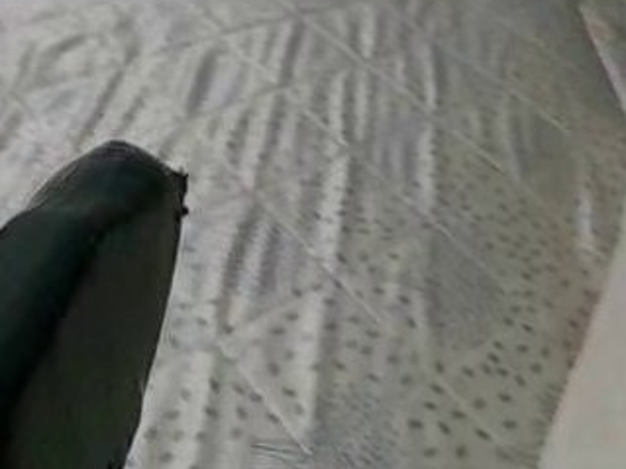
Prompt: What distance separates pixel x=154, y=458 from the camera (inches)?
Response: roughly 18.7 in

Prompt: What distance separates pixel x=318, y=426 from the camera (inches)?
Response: roughly 19.5 in

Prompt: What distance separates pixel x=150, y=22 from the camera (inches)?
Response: roughly 30.0 in

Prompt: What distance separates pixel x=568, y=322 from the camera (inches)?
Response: roughly 22.4 in

